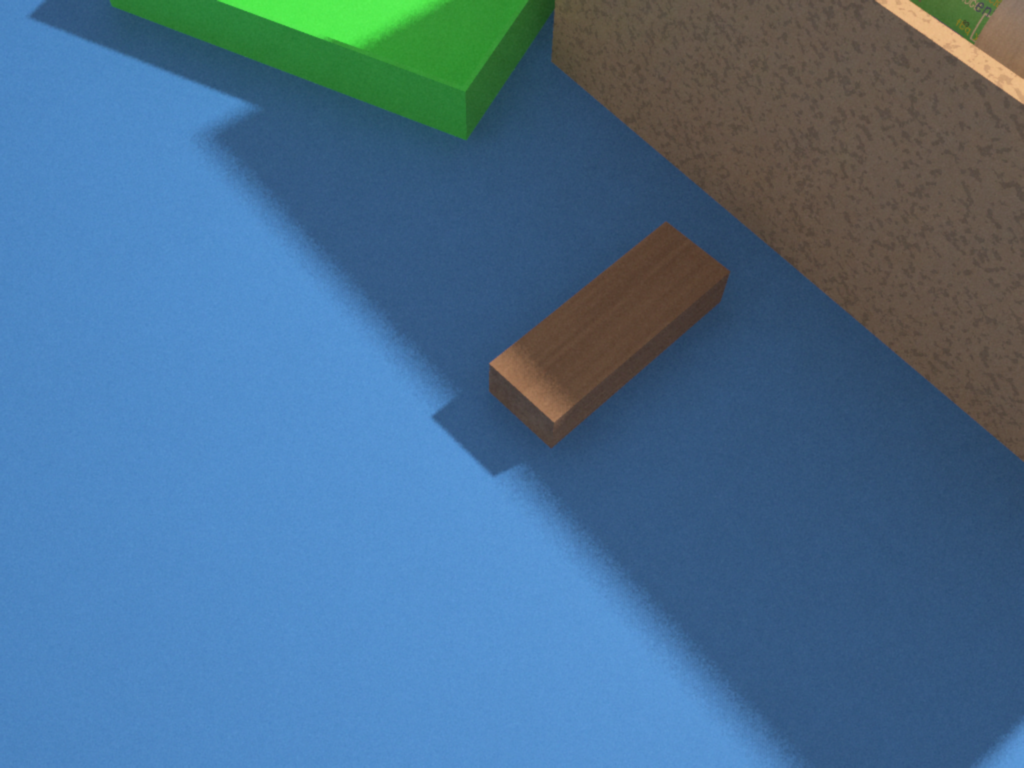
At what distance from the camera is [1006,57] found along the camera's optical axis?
43.1 cm

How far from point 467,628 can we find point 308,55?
24.2 centimetres

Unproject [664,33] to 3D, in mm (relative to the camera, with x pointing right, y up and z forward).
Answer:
(55, 126, 396)

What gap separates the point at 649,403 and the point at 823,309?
0.078 meters

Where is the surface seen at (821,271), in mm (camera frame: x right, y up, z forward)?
(113, 41, 403)

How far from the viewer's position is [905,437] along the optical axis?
0.379m

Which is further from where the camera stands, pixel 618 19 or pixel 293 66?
pixel 293 66

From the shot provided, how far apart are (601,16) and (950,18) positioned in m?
0.142

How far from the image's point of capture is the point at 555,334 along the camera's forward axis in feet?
1.228

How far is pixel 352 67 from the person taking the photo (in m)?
0.438

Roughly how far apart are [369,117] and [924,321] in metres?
0.229

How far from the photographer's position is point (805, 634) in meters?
0.343

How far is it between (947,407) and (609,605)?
14.2cm

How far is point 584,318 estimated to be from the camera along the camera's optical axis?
0.378 meters

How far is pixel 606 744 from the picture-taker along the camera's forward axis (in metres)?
0.325

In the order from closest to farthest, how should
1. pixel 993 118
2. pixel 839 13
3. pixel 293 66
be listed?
pixel 993 118 → pixel 839 13 → pixel 293 66

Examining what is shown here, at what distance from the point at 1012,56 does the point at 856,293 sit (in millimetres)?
125

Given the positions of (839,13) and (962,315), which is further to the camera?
(962,315)

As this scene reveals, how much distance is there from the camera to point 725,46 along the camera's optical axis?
1.228 feet

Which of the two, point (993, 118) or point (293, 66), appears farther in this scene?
point (293, 66)

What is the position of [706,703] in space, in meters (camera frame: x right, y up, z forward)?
(0.059, -0.096, 0.332)

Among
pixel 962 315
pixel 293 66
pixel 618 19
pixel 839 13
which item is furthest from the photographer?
pixel 293 66

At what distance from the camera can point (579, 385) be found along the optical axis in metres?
0.365
